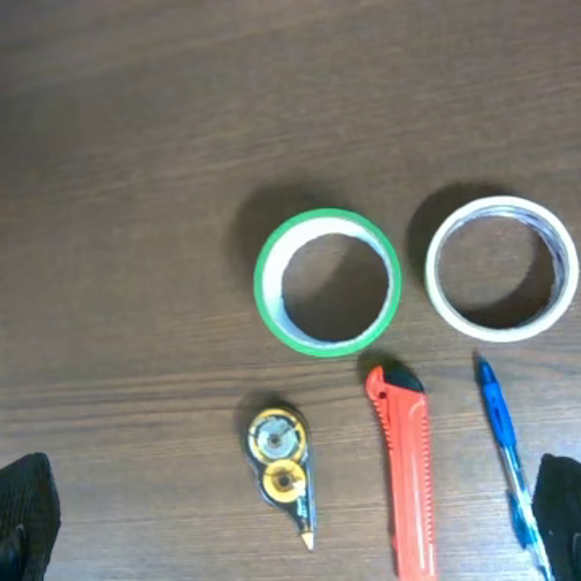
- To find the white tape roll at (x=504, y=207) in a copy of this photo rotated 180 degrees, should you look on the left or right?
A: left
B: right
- A
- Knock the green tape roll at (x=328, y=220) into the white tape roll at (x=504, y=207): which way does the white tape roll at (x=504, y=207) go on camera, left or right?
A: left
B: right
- B
